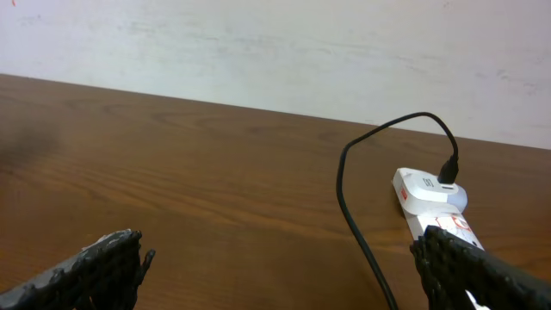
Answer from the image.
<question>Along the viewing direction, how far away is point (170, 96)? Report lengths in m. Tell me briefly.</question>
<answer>In camera coordinates, point (170, 96) has a depth of 0.637 meters.</answer>
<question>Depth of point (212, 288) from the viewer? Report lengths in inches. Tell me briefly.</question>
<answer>From the viewpoint of this photo, point (212, 288) is 10.0 inches away.</answer>
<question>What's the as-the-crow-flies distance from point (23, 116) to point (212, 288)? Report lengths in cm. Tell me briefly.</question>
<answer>As the crow flies, point (23, 116) to point (212, 288) is 51.4 centimeters.</answer>
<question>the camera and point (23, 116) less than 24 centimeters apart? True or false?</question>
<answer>False</answer>
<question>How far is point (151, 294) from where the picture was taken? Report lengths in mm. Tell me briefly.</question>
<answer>The estimated depth of point (151, 294) from the camera is 245 millimeters.</answer>
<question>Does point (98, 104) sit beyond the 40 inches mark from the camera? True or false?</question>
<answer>False</answer>
